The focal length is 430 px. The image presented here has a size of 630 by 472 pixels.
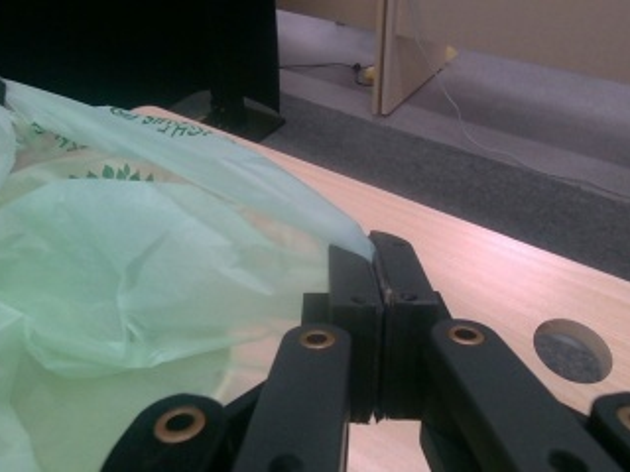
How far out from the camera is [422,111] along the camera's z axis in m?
1.77

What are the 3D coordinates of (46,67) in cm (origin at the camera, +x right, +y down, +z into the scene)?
(-72.6, -45.6, 116.9)

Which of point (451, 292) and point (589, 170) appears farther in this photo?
point (589, 170)

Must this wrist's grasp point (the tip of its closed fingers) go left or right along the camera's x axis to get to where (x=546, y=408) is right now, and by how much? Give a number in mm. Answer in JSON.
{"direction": "right", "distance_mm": 18}

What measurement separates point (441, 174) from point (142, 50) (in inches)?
41.57

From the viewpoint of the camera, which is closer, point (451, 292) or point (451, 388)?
point (451, 388)

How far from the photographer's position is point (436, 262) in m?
0.35

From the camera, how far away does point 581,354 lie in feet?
0.94

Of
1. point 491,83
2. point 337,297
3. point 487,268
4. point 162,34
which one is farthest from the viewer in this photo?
point 491,83

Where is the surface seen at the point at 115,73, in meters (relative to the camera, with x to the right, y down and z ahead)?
(-0.613, -0.500, 1.327)

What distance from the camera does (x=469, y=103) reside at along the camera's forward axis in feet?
5.95

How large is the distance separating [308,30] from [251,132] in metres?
1.13

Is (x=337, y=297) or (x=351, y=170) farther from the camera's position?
(x=351, y=170)

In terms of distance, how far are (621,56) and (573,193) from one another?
1.369ft

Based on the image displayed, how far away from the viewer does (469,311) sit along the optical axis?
313 mm

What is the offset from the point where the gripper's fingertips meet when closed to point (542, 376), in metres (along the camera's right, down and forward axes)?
(0.137, 0.085, 0.162)

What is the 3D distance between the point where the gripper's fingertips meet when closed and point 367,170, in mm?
1423

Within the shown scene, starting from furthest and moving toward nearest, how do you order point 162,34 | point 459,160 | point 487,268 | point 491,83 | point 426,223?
point 491,83
point 459,160
point 162,34
point 426,223
point 487,268

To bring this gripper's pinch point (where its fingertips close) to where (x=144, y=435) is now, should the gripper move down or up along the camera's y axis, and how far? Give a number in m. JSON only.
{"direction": "down", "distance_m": 0.018}

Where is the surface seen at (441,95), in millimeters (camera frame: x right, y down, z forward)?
(560, -620, 1867)

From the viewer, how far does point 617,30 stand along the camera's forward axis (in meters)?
1.14

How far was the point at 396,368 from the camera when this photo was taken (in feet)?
0.26

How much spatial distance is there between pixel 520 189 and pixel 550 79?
0.88 m

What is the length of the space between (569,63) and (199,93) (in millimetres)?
1265

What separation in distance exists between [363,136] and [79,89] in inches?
37.80

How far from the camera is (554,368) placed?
28.0cm

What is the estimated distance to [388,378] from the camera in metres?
0.08
